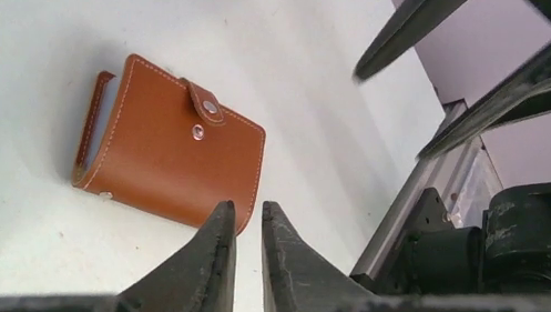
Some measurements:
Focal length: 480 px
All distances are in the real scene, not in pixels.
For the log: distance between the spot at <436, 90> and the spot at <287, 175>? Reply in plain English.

About 413 mm apart.

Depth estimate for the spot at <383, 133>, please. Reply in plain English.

Roughly 494 mm from the viewpoint.

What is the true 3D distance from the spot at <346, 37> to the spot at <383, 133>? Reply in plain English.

Around 105 mm.

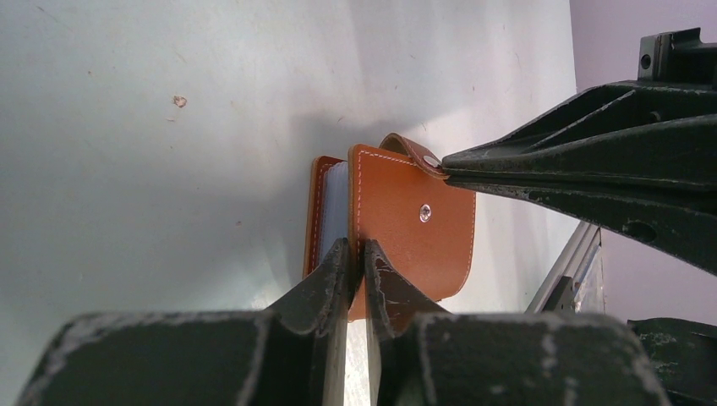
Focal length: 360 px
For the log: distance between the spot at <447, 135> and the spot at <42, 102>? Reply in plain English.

About 208 mm apart.

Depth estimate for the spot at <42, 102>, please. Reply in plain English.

Roughly 95 mm from the viewpoint.

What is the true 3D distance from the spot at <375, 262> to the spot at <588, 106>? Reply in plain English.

Around 124 mm.

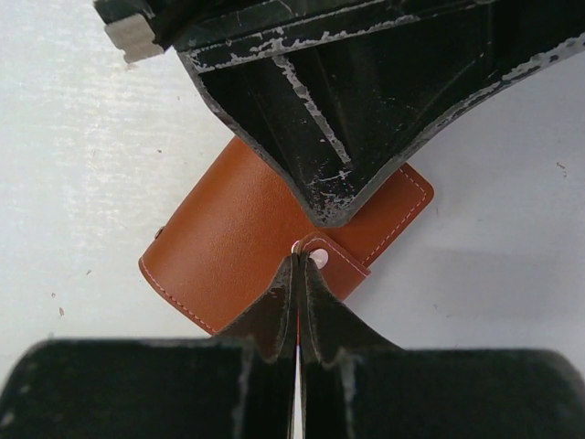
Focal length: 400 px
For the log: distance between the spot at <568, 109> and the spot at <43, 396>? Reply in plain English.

About 212 mm apart.

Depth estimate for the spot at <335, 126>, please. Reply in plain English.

Roughly 105 mm from the viewpoint.

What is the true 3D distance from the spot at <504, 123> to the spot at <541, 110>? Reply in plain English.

Around 18 mm.

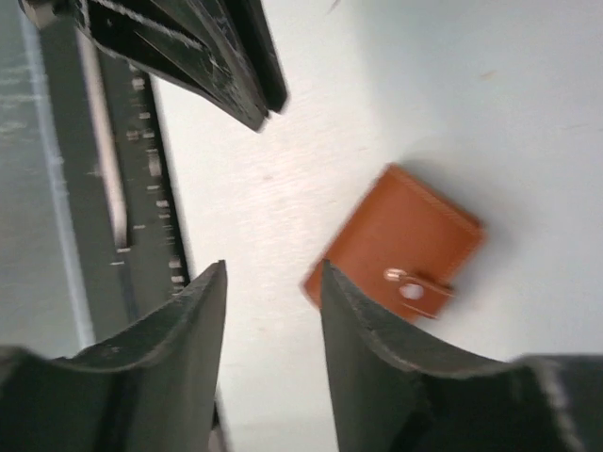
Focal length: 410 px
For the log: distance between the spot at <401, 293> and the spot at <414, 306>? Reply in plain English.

About 10 mm apart.

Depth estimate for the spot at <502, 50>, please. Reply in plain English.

Roughly 258 mm from the viewpoint.

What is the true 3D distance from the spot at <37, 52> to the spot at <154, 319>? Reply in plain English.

Around 431 mm.

